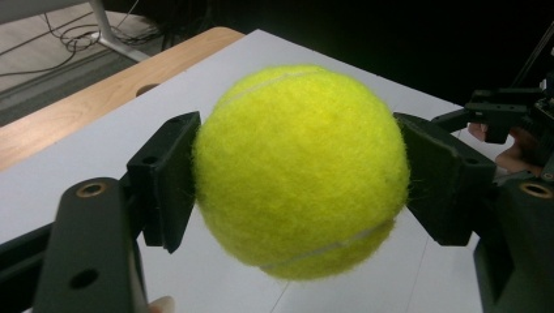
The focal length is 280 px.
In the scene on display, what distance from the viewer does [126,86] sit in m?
0.43

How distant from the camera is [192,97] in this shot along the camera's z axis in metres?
0.40

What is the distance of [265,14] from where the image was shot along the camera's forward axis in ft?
4.58

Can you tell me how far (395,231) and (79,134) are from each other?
1.188ft

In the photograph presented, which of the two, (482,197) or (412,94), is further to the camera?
(412,94)

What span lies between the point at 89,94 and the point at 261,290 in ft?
1.24

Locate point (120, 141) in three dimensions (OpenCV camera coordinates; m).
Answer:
(-0.178, -0.017, 0.324)

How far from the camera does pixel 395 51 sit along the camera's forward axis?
0.97 metres

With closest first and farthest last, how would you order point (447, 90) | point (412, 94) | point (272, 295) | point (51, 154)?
1. point (272, 295)
2. point (51, 154)
3. point (412, 94)
4. point (447, 90)

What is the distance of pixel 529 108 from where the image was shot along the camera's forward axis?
0.27m

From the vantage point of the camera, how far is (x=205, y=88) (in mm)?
414

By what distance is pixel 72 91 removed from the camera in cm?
141.3

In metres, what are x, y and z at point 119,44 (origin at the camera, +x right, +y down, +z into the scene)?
(-0.941, -0.674, 1.696)

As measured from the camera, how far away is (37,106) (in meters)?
1.31

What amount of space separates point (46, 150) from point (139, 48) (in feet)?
5.55

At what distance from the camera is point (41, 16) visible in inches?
76.16

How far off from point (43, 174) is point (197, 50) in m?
0.34

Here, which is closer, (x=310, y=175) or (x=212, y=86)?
(x=310, y=175)

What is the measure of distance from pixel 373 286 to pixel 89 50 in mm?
2033

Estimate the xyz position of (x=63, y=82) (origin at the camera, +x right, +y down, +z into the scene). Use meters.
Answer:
(-1.103, -0.383, 1.458)

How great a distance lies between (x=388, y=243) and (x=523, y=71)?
0.80 metres

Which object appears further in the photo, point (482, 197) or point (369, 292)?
point (369, 292)

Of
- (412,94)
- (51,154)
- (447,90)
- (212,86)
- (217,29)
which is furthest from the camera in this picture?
(447,90)
